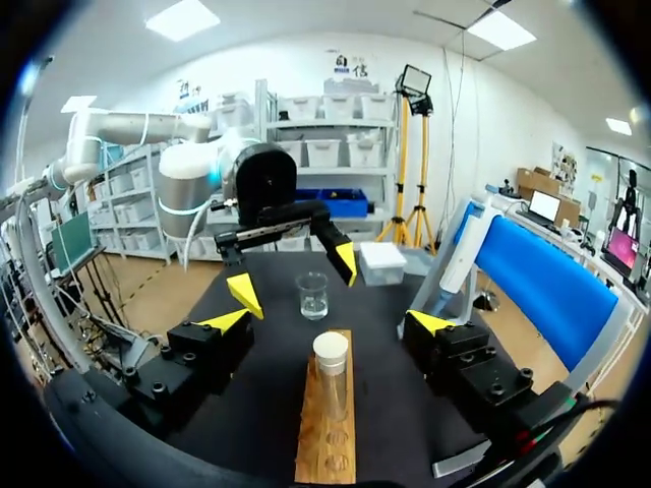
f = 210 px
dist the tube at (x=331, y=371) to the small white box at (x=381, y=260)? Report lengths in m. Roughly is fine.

Approximately 0.4 m

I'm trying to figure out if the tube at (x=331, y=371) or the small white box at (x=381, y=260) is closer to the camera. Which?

The tube

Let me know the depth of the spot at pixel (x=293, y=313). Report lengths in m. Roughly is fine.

Approximately 0.4 m

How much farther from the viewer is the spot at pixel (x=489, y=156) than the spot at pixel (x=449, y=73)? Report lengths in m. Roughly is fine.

Approximately 0.4 m

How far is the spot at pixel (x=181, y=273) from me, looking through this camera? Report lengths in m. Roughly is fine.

Approximately 1.9 m

